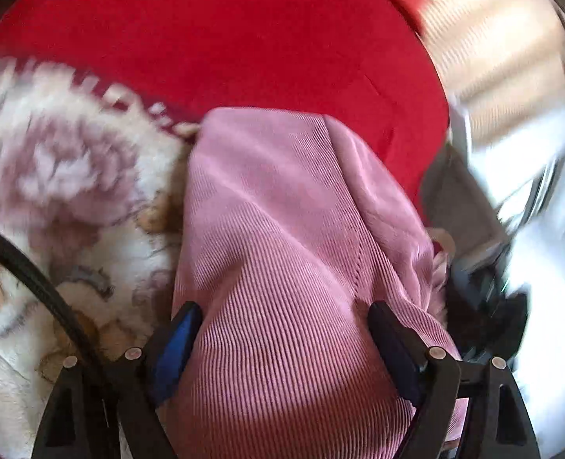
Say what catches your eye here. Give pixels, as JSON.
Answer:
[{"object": "plush floral blanket", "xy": [69, 189]}]

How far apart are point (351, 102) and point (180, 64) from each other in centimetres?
32.6

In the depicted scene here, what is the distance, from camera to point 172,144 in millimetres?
216

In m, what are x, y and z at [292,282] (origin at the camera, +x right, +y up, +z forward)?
(0.004, -0.023, 0.104)

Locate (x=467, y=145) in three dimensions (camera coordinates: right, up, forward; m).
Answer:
(0.728, 0.341, 0.699)

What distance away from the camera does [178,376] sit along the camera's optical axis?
7.4cm

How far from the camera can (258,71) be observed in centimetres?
31.9

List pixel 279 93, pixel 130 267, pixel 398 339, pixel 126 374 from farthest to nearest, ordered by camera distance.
pixel 279 93, pixel 130 267, pixel 398 339, pixel 126 374

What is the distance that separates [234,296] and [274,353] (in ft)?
0.099

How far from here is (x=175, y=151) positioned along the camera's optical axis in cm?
21.4

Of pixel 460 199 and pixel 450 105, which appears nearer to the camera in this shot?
pixel 450 105

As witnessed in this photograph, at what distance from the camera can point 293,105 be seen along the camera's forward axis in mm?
371

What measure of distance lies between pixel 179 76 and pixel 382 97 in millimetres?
423

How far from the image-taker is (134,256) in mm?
145

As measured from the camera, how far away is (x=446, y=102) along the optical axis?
1.973ft

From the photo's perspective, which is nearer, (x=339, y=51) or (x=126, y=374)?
(x=126, y=374)

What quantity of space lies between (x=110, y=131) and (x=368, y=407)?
0.879 ft

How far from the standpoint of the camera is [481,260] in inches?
27.03
